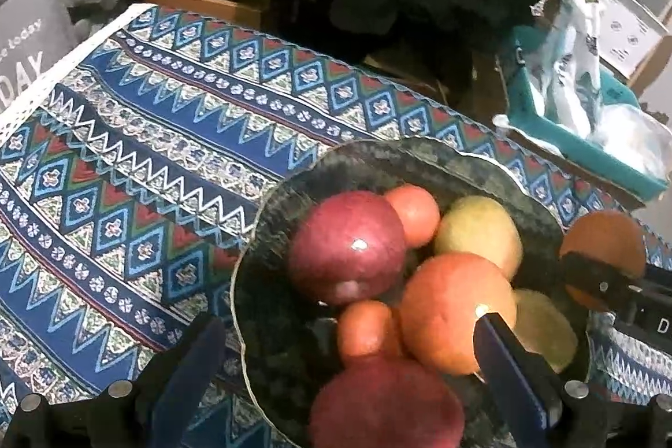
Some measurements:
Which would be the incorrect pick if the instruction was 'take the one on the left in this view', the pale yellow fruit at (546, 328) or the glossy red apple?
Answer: The pale yellow fruit
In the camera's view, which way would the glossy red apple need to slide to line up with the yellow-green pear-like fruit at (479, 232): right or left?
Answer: Right
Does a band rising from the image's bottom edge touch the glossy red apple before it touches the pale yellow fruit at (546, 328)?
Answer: No
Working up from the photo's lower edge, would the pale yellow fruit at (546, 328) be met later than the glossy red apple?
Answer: No
